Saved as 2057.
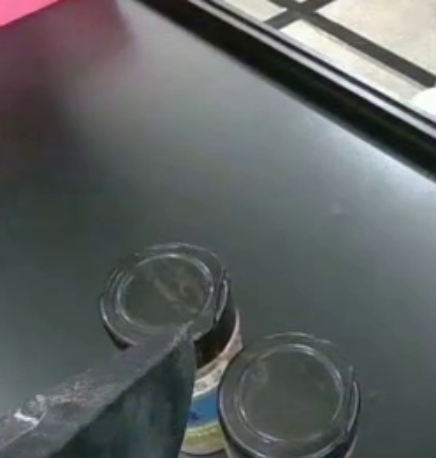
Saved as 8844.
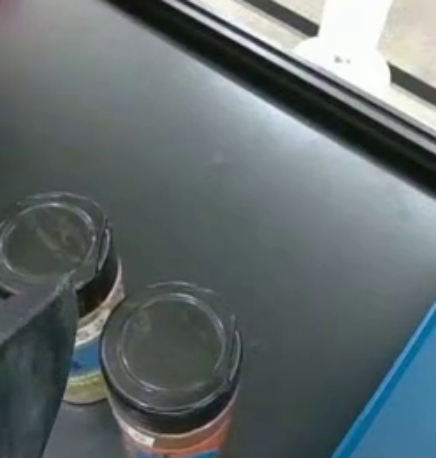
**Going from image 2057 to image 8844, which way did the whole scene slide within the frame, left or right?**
Left

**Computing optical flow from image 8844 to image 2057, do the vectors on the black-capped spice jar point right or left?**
Right

